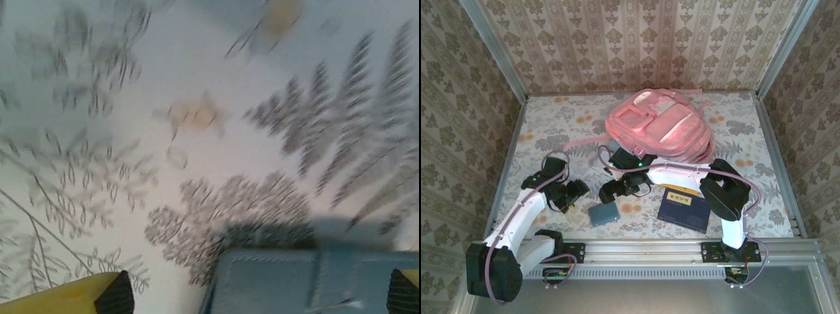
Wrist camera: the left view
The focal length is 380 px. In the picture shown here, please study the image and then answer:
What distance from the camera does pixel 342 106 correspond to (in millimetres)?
144

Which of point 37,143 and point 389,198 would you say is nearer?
point 37,143

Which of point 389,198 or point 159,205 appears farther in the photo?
point 389,198

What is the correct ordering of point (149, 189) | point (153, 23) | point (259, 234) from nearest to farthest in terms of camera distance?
point (153, 23), point (149, 189), point (259, 234)

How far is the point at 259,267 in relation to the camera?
151mm

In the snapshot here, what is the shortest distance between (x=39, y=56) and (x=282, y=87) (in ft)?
0.250

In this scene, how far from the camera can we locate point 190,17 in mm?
116

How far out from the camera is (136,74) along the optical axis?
0.119 meters

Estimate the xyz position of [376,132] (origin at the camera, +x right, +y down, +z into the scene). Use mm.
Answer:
(71, -10, 155)

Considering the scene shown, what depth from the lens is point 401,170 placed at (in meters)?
0.169

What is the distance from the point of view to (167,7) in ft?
0.370

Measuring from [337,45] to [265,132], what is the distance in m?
0.041

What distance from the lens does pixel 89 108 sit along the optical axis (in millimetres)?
120

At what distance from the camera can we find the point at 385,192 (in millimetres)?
173

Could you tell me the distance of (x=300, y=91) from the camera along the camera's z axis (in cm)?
13.7

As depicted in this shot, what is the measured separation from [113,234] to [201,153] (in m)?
0.043

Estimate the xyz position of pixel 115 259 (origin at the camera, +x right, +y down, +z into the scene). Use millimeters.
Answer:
(-35, 38, 147)

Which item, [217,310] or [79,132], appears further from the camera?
[217,310]

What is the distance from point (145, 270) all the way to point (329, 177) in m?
0.084

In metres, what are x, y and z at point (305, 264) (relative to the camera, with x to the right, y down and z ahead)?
(0.040, 0.045, 0.156)

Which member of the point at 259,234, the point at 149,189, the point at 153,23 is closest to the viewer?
the point at 153,23

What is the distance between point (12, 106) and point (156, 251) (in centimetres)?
7.2

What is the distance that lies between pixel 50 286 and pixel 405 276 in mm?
120
